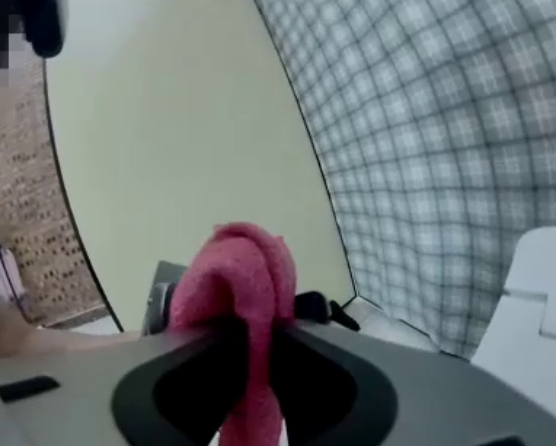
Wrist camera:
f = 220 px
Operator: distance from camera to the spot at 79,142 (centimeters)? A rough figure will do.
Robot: 47 centimeters
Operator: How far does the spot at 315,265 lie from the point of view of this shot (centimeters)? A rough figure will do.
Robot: 84 centimeters
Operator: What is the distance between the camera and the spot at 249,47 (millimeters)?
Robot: 700 millimeters
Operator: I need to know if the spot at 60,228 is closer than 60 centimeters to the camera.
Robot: No
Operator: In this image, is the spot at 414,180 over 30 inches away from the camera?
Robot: No
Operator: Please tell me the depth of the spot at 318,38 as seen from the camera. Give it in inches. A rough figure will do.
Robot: 21 inches
